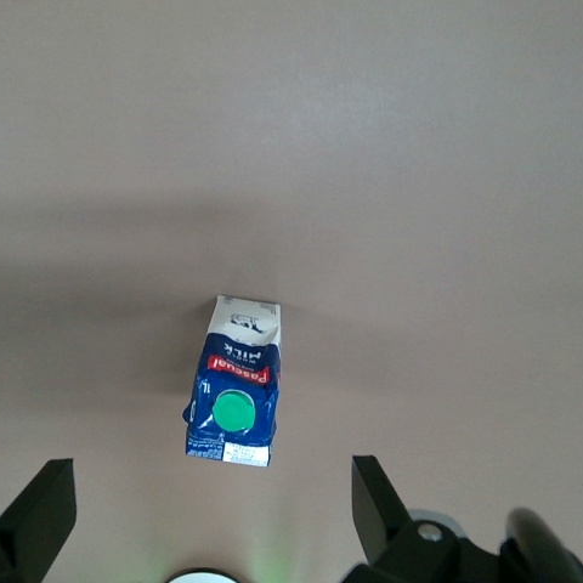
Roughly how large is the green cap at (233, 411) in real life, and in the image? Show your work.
Actual size ~ 3.3 cm
Edges: (233, 390), (233, 431)
Size in pixels = 431 - 390 = 41 px
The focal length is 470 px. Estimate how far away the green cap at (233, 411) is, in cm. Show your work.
Distance from the camera = focal length * actual size / size in pixels = 470 * 3.3 / 41 = 37.8 cm
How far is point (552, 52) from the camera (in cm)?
47.9
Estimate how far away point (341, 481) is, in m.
0.635
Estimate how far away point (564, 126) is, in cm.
50.0
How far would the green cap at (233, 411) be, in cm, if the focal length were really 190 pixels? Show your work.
Distance from the camera = focal length * actual size / size in pixels = 190 * 3.3 / 41 = 15.3 cm
